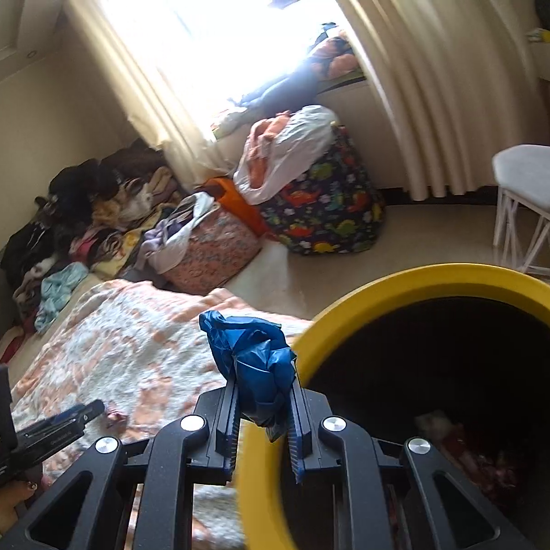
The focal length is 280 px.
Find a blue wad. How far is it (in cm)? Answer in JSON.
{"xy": [251, 351], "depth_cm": 9.9}
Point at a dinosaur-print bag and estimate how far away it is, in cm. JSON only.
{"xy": [329, 209], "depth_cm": 99.4}
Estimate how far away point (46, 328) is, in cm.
101.3
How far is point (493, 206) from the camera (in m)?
0.853
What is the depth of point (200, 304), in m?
0.391
